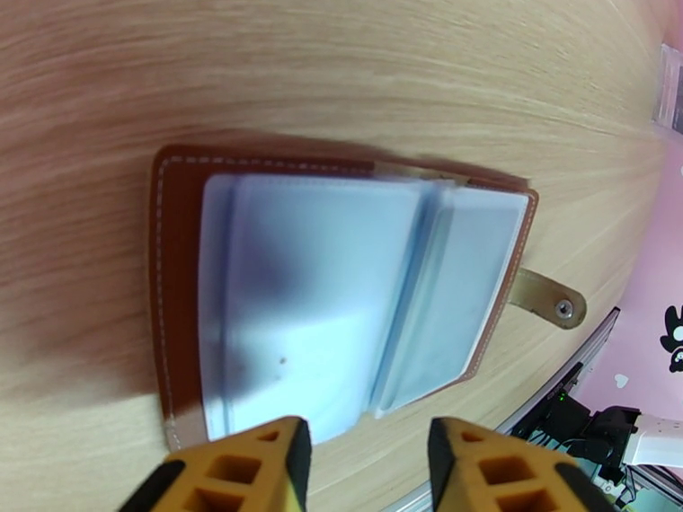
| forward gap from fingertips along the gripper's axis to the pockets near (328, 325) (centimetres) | 2.4 |
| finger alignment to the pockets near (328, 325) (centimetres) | 1.2 left / 1.7 up |
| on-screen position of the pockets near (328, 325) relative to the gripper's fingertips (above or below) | above |
